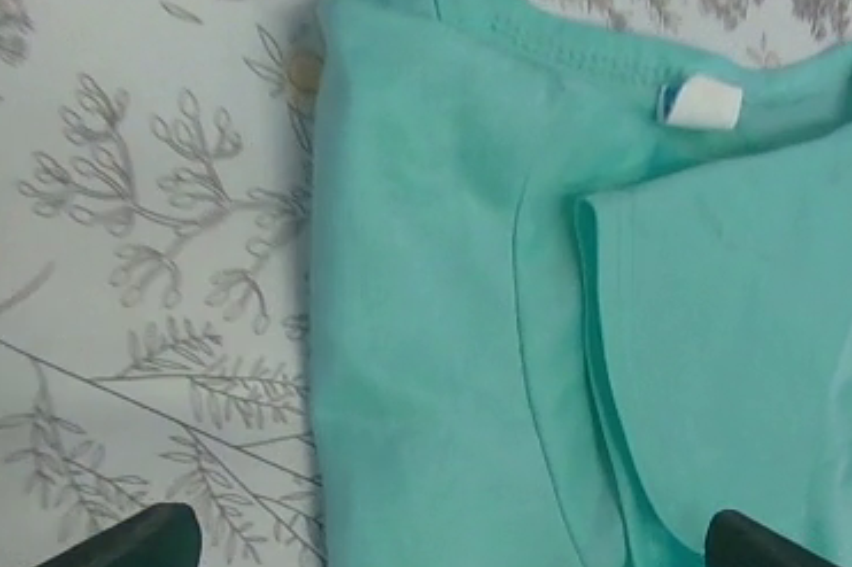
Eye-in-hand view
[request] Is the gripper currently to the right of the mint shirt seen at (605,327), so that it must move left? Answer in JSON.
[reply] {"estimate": false}
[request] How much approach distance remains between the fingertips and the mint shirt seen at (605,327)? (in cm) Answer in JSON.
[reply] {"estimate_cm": 11.4}
